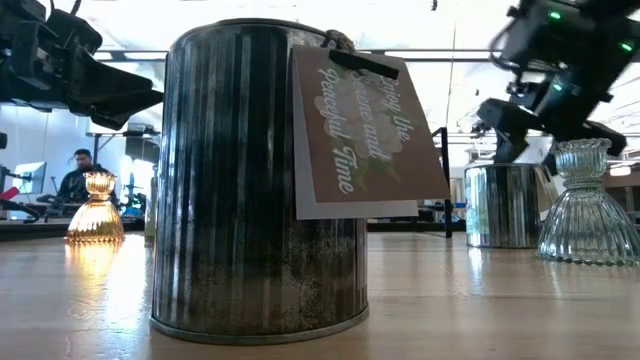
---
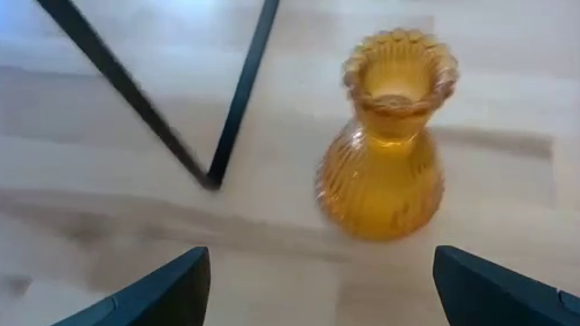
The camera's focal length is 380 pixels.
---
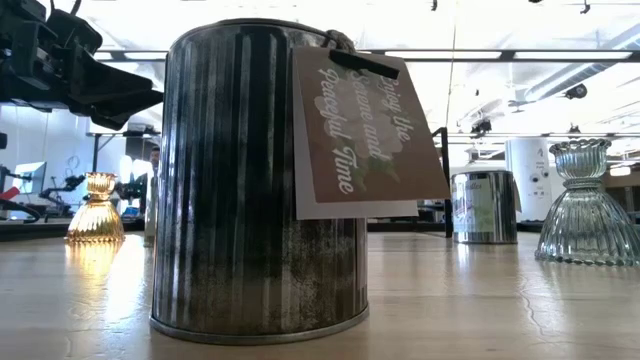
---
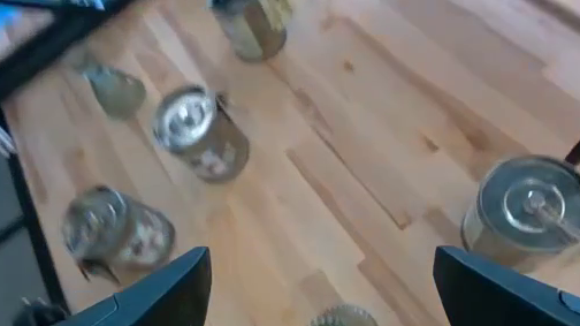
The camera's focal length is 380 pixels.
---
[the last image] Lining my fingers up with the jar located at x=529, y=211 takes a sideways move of 15.8 cm to the right.
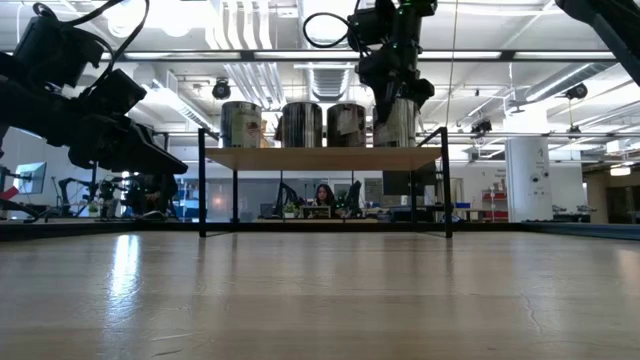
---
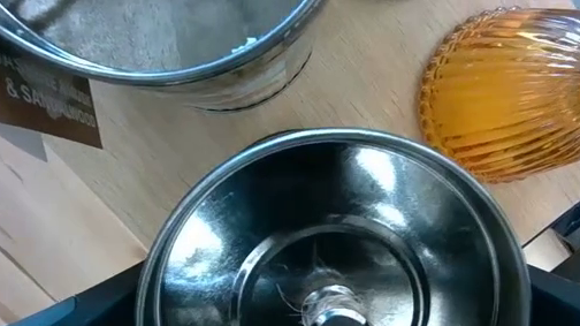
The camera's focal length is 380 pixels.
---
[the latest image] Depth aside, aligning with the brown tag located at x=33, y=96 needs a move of 6.7 cm to the left and 5.0 cm up.
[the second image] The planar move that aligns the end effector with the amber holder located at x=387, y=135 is 2.4 cm to the right and 3.0 cm up.
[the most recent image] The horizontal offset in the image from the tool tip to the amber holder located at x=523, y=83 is 5.9 cm to the right.
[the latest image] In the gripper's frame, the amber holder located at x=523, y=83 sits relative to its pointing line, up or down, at 5.1 cm up.
